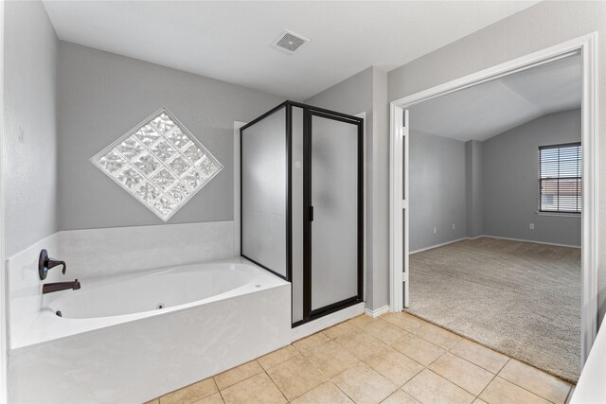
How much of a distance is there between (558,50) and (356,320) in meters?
2.46

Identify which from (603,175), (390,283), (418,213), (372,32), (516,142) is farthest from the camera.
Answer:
(516,142)

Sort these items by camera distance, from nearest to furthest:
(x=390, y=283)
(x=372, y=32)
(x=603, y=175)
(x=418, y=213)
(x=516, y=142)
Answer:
(x=603, y=175)
(x=372, y=32)
(x=390, y=283)
(x=418, y=213)
(x=516, y=142)

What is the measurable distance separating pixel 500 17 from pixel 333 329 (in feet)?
8.88

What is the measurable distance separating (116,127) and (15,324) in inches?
63.7

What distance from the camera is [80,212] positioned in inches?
84.9

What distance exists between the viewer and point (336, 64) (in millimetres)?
2480

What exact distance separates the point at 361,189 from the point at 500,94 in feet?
12.1

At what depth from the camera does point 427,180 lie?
17.7 ft

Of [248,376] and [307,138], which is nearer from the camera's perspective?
[248,376]

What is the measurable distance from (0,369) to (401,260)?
2.74 meters

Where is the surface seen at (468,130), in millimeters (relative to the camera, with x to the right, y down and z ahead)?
(3622, -1578, 5719)

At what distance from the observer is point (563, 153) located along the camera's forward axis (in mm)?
5535

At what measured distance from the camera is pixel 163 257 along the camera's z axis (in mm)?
2500

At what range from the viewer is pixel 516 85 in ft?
13.6

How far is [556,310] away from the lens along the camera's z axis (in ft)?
8.46

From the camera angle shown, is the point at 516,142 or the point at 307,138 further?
the point at 516,142

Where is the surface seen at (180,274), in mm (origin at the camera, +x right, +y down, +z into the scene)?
(-1139, 677, 2424)

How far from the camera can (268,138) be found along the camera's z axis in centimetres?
239

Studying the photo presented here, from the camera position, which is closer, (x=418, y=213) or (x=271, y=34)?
(x=271, y=34)

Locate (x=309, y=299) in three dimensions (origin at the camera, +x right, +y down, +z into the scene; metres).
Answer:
(0.05, 0.84, 2.24)

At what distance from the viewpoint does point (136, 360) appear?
4.92 feet

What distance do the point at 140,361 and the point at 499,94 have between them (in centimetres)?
580
